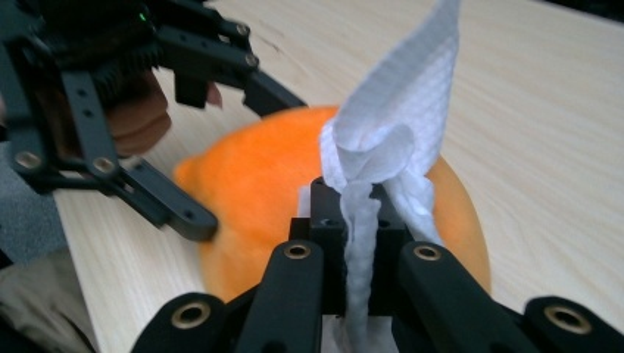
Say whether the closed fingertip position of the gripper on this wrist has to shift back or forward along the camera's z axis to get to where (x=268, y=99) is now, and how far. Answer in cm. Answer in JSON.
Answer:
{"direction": "forward", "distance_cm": 5.4}

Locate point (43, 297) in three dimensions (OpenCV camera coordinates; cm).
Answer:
(-24.1, 10.9, 28.6)

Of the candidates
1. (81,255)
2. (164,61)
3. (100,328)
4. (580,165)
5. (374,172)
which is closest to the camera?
(374,172)

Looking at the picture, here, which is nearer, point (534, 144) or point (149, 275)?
point (149, 275)

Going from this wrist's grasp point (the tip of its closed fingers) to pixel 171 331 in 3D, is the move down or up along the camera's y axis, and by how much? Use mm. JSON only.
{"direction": "down", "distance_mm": 16}

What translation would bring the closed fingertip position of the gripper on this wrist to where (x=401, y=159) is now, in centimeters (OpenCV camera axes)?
(1.8, -1.4, -1.5)

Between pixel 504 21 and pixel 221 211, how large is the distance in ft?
1.488

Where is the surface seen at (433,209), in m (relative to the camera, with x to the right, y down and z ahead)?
(0.038, 0.010, 0.100)

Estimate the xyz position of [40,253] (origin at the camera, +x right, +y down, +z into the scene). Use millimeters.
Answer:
(-805, 227, 943)

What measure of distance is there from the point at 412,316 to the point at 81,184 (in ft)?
0.413

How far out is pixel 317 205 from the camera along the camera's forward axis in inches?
3.39

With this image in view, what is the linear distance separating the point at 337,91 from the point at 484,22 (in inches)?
9.35

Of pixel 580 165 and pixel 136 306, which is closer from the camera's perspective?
pixel 136 306

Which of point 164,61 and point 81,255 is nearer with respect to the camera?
point 164,61

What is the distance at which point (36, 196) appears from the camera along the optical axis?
108.0 centimetres

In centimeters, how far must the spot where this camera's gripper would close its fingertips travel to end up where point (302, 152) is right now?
2.1

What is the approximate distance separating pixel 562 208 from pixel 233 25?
24.9 cm

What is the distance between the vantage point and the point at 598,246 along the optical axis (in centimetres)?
20.5

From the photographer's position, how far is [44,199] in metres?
1.069

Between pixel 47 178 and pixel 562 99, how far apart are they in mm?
389

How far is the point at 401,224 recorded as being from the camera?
3.06 inches

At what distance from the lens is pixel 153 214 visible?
0.122 m

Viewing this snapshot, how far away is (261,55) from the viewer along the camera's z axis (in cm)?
37.8

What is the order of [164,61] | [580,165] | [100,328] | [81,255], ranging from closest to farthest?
[164,61], [100,328], [81,255], [580,165]

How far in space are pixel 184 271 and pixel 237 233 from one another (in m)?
0.127

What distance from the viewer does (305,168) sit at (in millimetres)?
109

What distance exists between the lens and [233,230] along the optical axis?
0.107 meters
